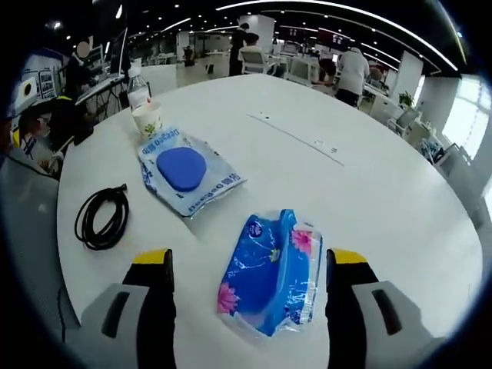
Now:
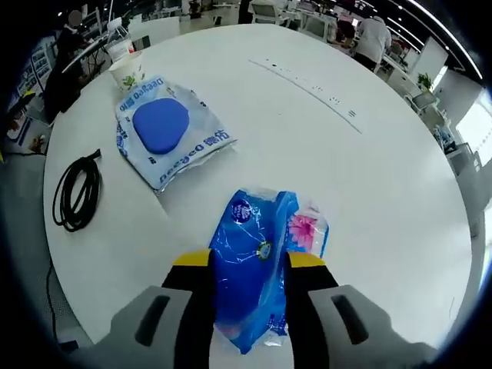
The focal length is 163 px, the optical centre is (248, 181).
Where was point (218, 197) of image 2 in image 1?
[236, 221]
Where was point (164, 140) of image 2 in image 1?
[188, 180]
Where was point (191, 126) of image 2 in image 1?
[208, 170]
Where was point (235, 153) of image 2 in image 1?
[246, 189]
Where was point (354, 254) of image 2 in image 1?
hidden
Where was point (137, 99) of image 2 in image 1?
[158, 145]
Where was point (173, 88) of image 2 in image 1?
[189, 138]
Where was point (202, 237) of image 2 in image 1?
[225, 251]
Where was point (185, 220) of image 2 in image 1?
[211, 239]
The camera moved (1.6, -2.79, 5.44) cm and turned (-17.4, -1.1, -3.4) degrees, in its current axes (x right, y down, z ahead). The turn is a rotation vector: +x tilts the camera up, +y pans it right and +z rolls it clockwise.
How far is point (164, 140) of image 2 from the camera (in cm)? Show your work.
Match in image 1: (188, 180)
Lens distortion: too large to triangulate
Estimated depth ≈ 17.2 cm
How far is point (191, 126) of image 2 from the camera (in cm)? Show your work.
Match in image 1: (208, 170)
Lens distortion: too large to triangulate
Estimated depth ≈ 18.4 cm
